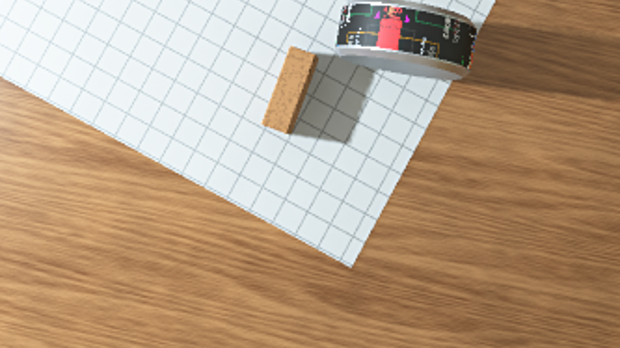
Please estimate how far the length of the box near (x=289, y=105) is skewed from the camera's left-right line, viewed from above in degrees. 70
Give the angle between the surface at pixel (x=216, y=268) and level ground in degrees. 0
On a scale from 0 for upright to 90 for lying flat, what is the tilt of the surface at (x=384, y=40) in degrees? 72
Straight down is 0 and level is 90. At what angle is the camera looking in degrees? 5
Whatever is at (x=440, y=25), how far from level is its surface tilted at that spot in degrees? 25
